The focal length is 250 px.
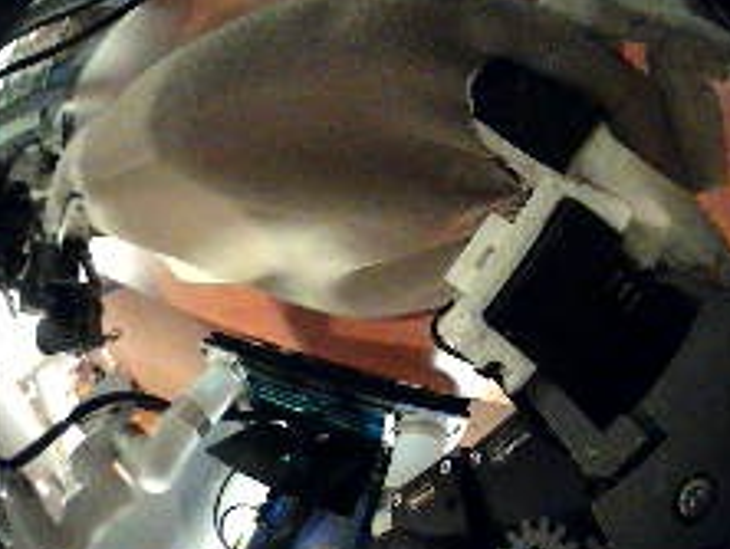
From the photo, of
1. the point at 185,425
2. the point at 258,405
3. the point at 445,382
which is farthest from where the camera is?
the point at 258,405

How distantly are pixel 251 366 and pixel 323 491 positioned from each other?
0.975ft

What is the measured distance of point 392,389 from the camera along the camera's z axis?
1.331 feet

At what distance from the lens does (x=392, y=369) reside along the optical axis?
0.934 feet

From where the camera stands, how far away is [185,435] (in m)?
0.346

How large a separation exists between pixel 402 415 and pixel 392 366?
0.171m

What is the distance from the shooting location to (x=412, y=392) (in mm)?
397

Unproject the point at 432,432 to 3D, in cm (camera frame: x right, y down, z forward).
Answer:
(11.5, 26.7, 36.2)

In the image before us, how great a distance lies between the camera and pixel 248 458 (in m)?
0.427

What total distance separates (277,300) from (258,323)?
0.064 m

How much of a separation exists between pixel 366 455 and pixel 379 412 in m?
0.178

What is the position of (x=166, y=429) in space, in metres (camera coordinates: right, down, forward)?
(-0.379, 0.278, 0.330)

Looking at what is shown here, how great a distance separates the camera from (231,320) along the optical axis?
35.1cm

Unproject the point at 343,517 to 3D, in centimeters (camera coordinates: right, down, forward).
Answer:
(-4.3, 43.2, 31.6)

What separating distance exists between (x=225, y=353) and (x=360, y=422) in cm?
32.3

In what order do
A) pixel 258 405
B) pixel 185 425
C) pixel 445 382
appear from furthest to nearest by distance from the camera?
pixel 258 405, pixel 185 425, pixel 445 382

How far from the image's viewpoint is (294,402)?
480 millimetres

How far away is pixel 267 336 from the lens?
0.337 metres

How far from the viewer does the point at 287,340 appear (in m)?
0.325

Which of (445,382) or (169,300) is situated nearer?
(445,382)

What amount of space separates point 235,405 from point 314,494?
1.012ft

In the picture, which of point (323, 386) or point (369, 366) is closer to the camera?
point (369, 366)
